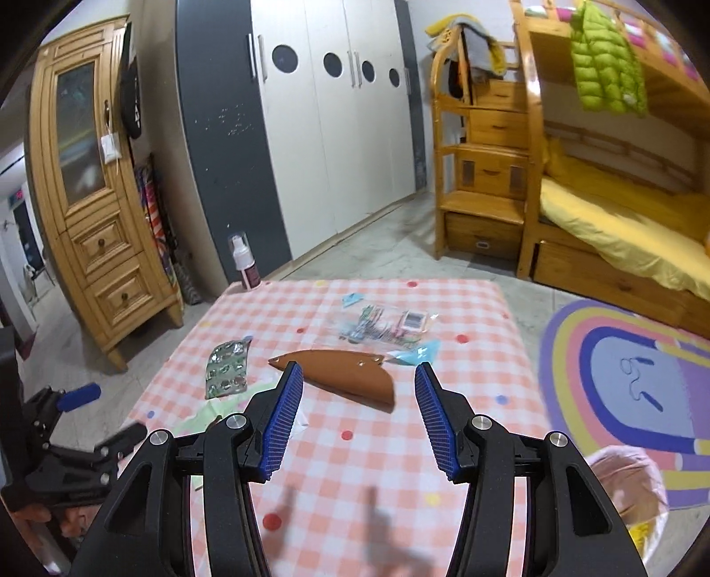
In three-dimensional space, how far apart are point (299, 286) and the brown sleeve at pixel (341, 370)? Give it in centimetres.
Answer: 21.1 cm.
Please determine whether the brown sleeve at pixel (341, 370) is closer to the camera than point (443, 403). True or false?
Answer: False.
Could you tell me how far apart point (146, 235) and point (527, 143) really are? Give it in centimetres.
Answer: 212.1 cm.
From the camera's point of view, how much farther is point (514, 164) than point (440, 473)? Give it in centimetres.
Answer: 97.0 cm.
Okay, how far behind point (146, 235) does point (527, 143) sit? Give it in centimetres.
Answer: 42.3 cm.
